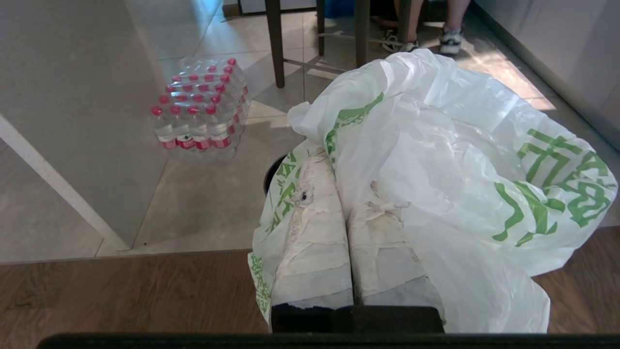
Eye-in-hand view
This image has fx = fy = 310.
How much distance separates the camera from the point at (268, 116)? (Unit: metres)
approx. 1.285 metres
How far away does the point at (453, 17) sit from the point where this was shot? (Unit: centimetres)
approx. 146.8 centimetres
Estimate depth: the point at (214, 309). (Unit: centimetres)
approx. 76.8 centimetres
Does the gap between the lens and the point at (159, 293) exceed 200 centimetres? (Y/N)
N
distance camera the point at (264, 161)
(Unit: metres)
approx. 1.110 metres
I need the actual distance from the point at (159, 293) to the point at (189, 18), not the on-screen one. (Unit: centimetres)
approx. 197.9 centimetres
